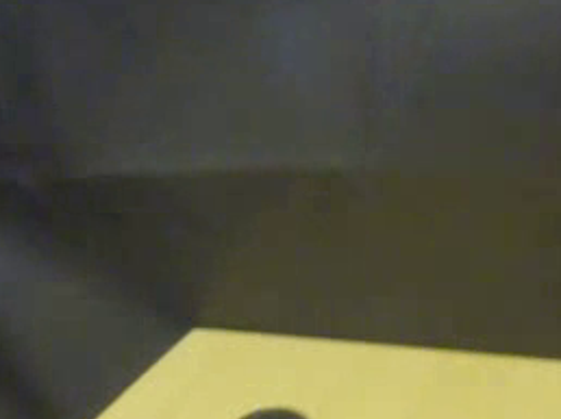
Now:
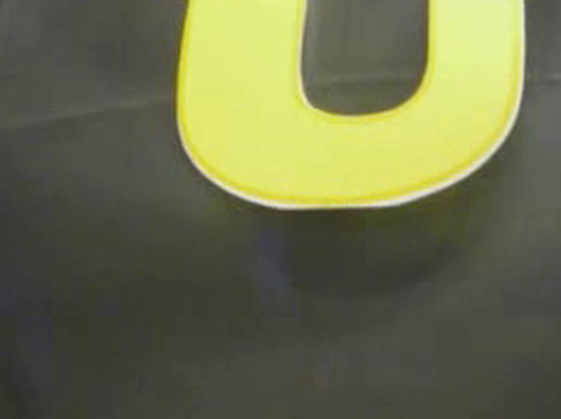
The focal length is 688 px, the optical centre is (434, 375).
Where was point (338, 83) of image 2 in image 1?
out of view
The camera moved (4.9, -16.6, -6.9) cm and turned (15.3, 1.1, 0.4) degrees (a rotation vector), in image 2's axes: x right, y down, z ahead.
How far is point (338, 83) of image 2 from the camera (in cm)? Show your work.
Same point in image 1: out of view, so can't triangulate
Depth ~ 53.6 cm
